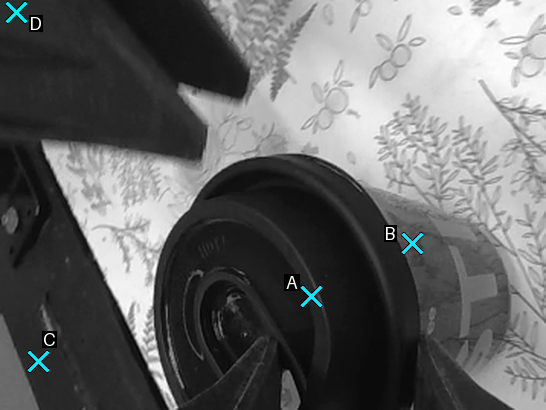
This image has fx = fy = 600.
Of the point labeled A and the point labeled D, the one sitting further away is the point labeled D.
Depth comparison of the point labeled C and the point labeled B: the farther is the point labeled C.
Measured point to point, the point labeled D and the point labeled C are 36.0 centimetres apart.
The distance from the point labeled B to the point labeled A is 4.0 centimetres.
